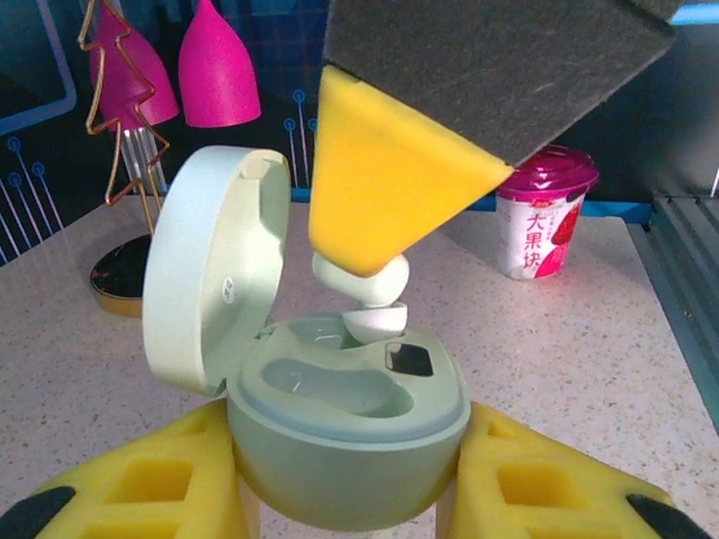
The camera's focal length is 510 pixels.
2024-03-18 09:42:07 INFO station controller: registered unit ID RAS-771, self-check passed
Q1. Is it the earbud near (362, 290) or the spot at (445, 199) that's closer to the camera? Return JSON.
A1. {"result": "spot at (445, 199)"}

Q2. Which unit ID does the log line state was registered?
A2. The registered unit ID is RAS-771.

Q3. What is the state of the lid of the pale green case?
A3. It is open.

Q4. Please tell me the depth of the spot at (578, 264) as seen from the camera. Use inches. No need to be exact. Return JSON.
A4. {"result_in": 20}

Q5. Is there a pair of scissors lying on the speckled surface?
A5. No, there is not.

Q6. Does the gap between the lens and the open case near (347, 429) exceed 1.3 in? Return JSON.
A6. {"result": true}

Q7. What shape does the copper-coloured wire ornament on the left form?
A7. The wire ornament forms the outline of a Christmas tree.

